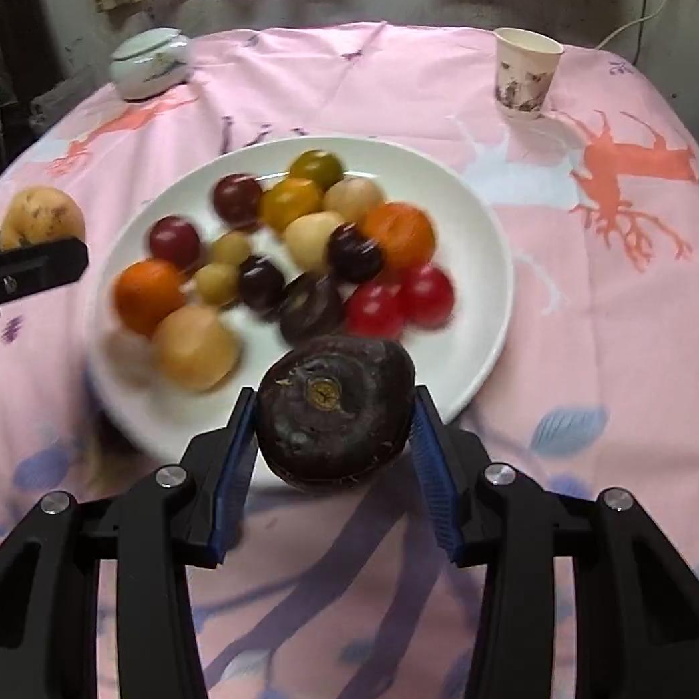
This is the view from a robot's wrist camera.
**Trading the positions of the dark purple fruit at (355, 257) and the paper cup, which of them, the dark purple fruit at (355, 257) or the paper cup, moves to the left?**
The paper cup

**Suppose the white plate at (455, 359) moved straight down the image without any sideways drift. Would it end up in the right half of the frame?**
Yes

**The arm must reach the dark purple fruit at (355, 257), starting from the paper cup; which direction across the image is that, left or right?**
Left

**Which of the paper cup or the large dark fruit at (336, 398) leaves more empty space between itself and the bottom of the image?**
The paper cup

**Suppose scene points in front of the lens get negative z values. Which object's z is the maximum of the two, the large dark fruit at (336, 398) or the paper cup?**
The large dark fruit

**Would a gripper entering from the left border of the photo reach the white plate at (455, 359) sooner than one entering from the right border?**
No

